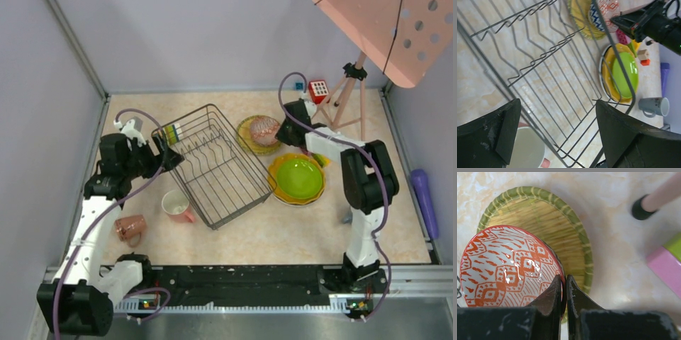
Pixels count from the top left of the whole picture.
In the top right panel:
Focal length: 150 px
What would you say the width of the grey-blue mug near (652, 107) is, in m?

About 0.069 metres.

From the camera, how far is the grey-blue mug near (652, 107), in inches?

About 22.0 inches.

